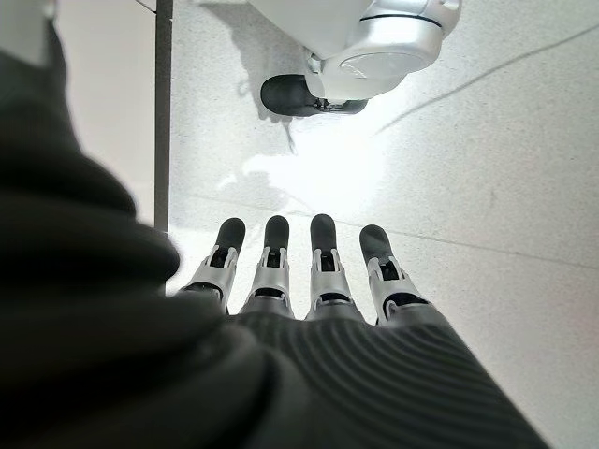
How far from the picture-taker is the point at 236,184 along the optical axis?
0.546m

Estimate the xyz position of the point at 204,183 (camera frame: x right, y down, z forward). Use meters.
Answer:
(-0.139, -0.087, 0.550)

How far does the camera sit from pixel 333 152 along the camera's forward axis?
19.97 inches

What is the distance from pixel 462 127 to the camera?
0.462 meters

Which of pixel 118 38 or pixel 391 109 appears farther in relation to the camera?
pixel 391 109

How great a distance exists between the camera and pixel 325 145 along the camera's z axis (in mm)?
506

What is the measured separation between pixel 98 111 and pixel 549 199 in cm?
70.0

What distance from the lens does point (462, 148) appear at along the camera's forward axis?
1.545 ft

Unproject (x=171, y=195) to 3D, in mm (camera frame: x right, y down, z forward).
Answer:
(-208, -66, 563)

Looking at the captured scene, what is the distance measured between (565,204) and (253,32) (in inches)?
23.81

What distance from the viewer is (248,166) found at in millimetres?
532

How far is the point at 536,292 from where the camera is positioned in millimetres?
512

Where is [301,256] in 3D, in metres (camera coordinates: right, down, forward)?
(0.057, 0.061, 0.579)

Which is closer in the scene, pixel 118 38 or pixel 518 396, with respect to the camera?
pixel 118 38

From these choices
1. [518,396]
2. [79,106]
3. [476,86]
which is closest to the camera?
[79,106]

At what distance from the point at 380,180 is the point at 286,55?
27.0 centimetres

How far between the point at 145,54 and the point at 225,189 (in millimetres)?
247

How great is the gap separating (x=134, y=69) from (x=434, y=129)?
47.3 centimetres

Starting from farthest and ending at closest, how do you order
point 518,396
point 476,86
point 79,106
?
1. point 518,396
2. point 476,86
3. point 79,106

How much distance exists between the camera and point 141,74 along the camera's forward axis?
15.15 inches

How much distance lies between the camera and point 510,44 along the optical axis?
416 mm

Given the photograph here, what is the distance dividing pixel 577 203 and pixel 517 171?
0.117 meters
